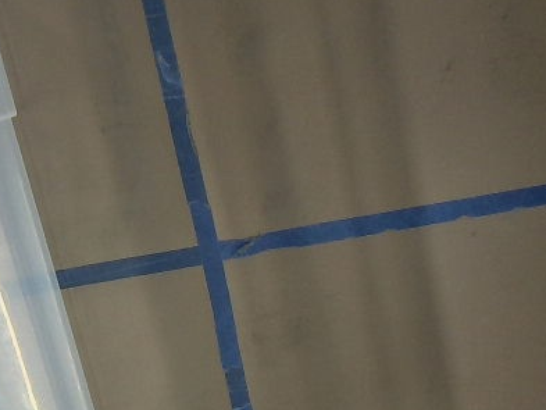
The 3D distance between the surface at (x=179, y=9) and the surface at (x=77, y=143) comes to 79 millimetres.
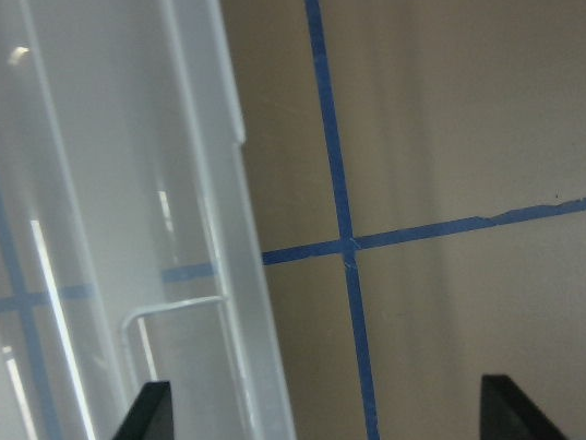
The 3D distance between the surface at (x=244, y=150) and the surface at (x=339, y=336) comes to 158 millimetres.
